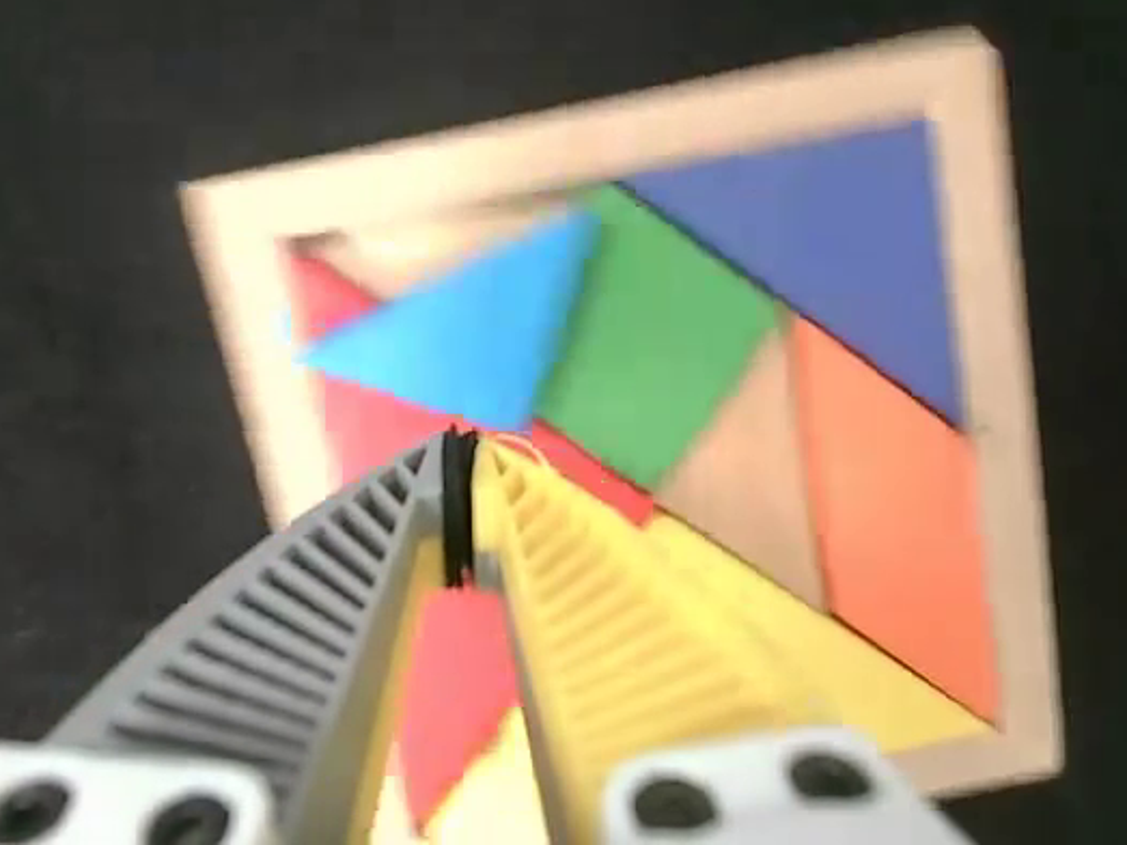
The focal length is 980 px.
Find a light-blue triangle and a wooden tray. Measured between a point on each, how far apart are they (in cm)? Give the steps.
Light-blue triangle: at (457, 339), depth ≈ 15.1 cm
Wooden tray: at (587, 158), depth ≈ 14.9 cm
Gap in the image plane ≈ 3.4 cm
Depth gap = 15.1 - 14.9 = 0.2 cm
Distance = √(gap in the image plane² + depth gap²) = √(3.4² + 0.2²) = 3.4 cm
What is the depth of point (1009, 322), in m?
0.155
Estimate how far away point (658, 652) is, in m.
0.089
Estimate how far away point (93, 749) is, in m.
0.076
